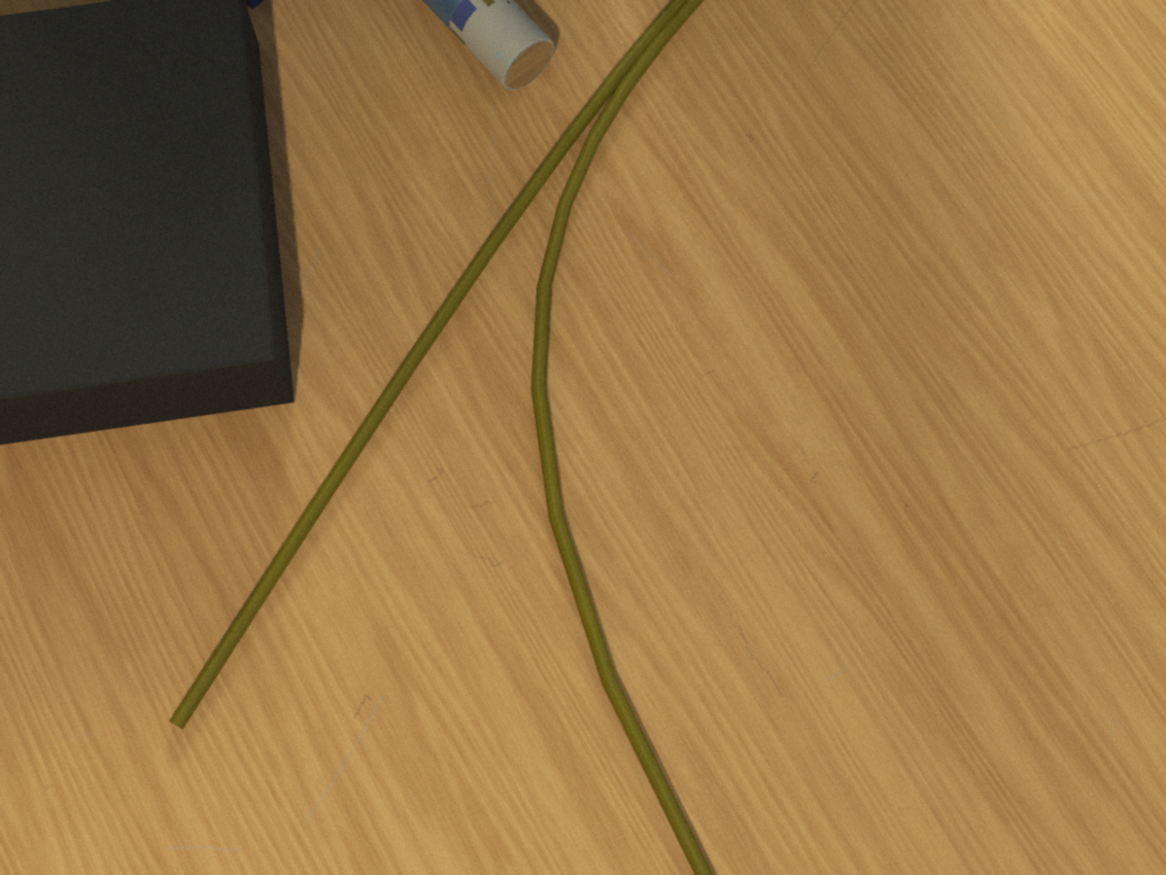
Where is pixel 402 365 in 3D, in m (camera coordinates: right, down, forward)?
(-0.054, -0.022, 0.501)

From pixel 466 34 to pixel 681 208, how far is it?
0.09m

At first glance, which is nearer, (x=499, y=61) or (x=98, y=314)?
(x=98, y=314)

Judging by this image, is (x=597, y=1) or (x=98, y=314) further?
(x=597, y=1)

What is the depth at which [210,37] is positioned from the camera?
50.9cm

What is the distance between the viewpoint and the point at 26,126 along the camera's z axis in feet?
1.63

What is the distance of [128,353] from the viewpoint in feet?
1.55

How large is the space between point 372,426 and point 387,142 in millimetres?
98

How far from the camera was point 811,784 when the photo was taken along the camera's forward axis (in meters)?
0.46

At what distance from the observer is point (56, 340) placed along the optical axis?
47.3 centimetres

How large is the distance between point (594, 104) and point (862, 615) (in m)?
0.18

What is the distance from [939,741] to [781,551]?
0.07 meters

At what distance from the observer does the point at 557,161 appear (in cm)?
52.6

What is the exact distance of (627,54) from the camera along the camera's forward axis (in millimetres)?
539

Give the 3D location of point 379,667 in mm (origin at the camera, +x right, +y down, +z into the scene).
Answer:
(-57, 65, 473)

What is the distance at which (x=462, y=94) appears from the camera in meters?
0.54

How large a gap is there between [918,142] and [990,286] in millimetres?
54

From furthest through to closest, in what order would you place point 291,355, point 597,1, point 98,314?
point 597,1, point 291,355, point 98,314

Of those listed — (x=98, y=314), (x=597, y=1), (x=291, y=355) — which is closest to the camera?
(x=98, y=314)

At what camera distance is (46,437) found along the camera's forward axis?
497 mm

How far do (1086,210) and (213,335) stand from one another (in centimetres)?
26.8

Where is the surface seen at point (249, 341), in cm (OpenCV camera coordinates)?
(-9.4, -2.7, 47.3)
